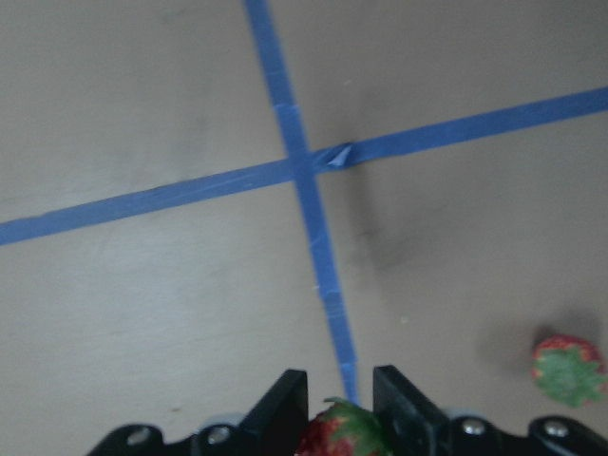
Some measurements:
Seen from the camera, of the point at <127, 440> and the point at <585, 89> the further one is the point at <585, 89>.
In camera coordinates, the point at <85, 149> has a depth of 188 mm.
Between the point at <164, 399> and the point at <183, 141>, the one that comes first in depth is the point at <183, 141>.
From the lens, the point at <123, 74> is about 179 mm away.
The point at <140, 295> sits 209 mm from the camera.
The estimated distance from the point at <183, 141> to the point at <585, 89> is 170 mm.
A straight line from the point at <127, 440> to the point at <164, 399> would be 136 mm long.
